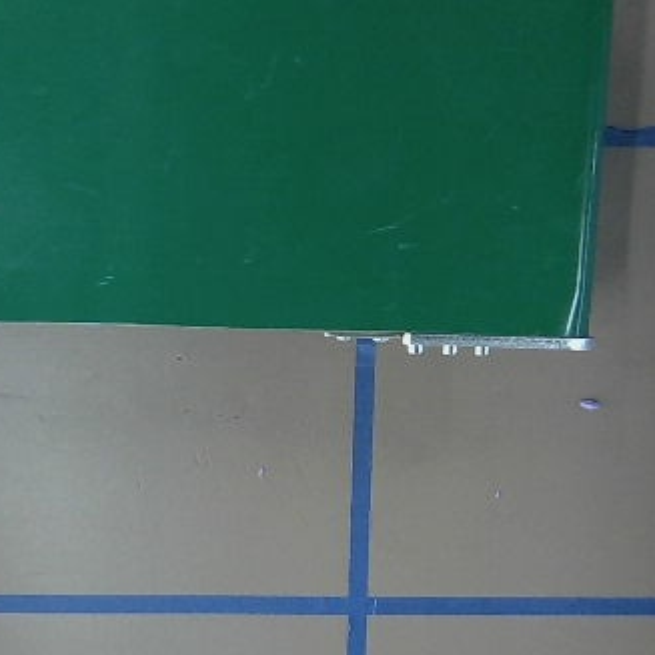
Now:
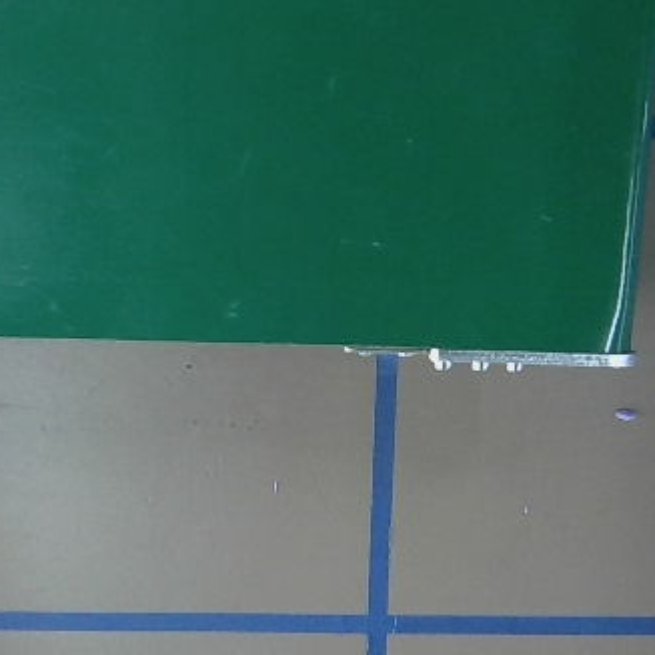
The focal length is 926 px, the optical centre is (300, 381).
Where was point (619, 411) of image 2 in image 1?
[583, 401]
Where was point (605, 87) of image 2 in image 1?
[560, 91]
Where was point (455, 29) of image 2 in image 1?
[423, 39]
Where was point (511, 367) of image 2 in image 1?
[479, 351]
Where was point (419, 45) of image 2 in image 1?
[391, 53]
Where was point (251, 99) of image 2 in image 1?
[238, 101]
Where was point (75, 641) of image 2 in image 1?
[69, 624]
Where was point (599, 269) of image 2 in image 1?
[558, 257]
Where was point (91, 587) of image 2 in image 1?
[85, 571]
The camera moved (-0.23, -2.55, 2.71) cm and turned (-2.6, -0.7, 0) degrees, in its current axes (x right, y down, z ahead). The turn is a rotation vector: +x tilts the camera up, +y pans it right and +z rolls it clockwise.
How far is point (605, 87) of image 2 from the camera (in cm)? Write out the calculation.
In image 1: (560, 91)
Lens distortion: small
With the camera's turn undone = (560, 91) rotated by (2.6, 0.7, 0) degrees = (576, 43)
Shift in y = 43 - 87 = -44 px
Pixels from centre = 43 - 381 = -338 px
Depth = (focal length * move down - pixels from centre * move ahead) / shift = (926 * (-2.55) - (-338) * 2.71) / (-44) = (-2361.3 - (-915.98)) / (-44) = -1445.32 / (-44) = 32.8 cm
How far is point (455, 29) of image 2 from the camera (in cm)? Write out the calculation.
In image 1: (423, 39)
Lens distortion: small
With the camera's turn undone = (423, 39) rotated by (2.6, 0.7, 0) degrees = (437, -10)
Shift in y = -10 - 29 = -39 px
Pixels from centre = -10 - 381 = -391 px
Depth = (focal length * move down - pixels from centre * move ahead) / shift = (926 * (-2.55) - (-391) * 2.71) / (-39) = (-2361.3 - (-1059.61)) / (-39) = -1301.69 / (-39) = 33.4 cm
